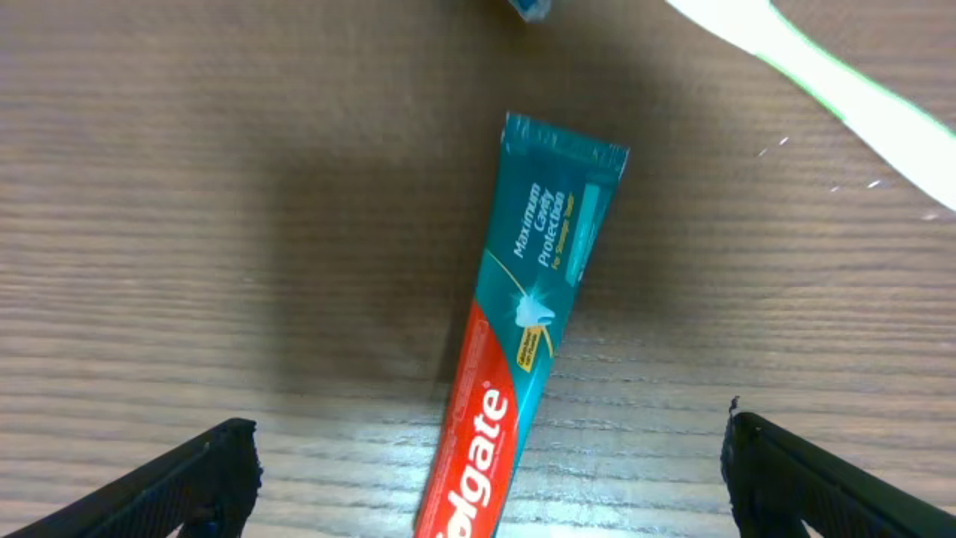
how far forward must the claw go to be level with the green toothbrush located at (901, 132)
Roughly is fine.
Roughly 6 cm ahead of the tips.

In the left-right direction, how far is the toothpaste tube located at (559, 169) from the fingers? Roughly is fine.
Just about 2 cm to the right.

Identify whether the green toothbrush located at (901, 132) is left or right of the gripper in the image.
The green toothbrush located at (901, 132)? right.

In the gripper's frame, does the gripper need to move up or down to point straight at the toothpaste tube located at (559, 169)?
It's up in the gripper's frame.

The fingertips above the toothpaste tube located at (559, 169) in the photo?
No.

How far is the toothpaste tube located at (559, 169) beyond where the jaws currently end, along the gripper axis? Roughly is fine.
That'd be 6 cm.

